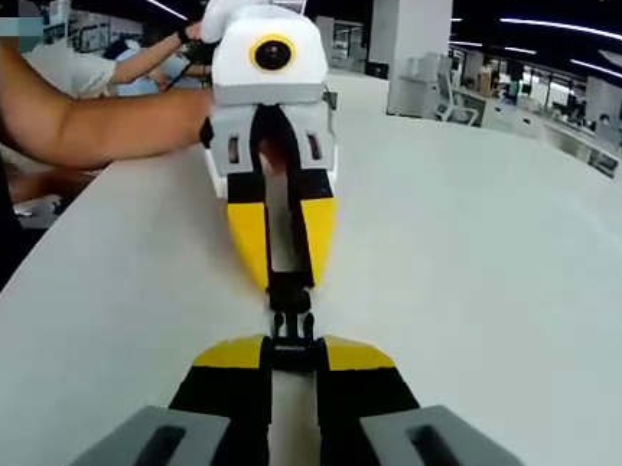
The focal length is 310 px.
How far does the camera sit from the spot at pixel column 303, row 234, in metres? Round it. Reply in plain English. The spot at pixel column 303, row 234 is at a depth of 0.17 metres.
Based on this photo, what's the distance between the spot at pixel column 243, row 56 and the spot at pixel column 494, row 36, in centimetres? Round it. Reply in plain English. The Euclidean distance from the spot at pixel column 243, row 56 to the spot at pixel column 494, row 36 measures 622 centimetres.
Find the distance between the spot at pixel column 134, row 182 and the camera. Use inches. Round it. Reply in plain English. The spot at pixel column 134, row 182 appears at a camera distance of 11 inches.
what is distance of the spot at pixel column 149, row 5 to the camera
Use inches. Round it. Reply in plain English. Seen from the camera, the spot at pixel column 149, row 5 lies at a depth of 170 inches.
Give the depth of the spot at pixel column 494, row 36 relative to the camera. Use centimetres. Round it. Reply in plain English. Along the camera's viewing axis, the spot at pixel column 494, row 36 is 399 centimetres out.
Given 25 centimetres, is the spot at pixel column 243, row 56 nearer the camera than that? yes
